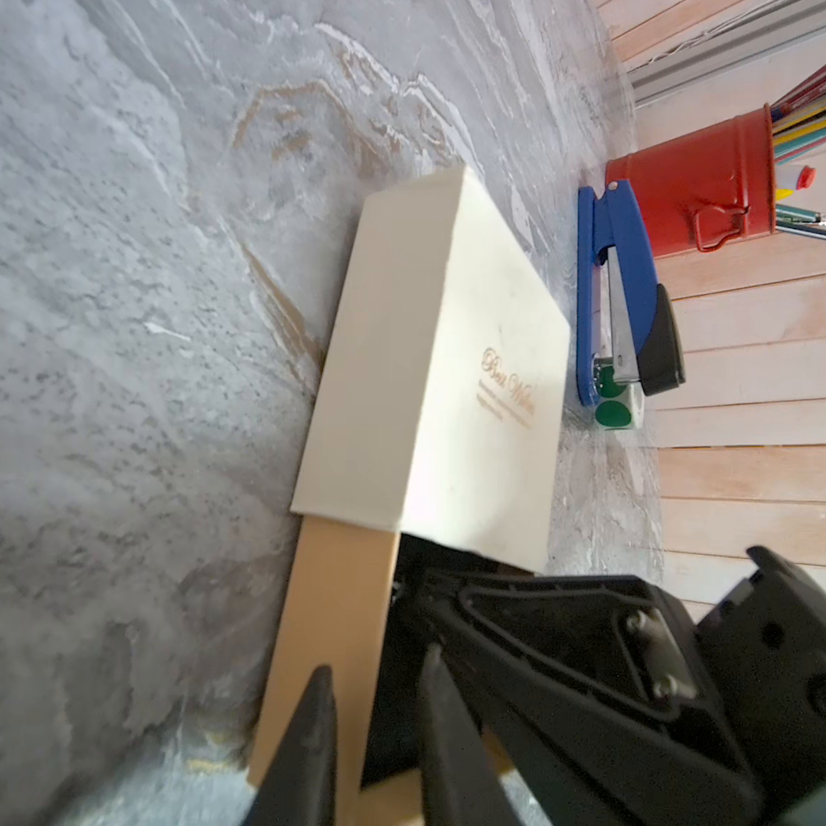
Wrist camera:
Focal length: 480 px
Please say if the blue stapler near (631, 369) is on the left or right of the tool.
right
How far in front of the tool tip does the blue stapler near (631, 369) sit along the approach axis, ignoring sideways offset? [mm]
236
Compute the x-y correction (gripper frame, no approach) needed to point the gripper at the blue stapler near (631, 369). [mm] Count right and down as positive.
[170, 36]
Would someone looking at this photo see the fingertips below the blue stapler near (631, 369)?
yes
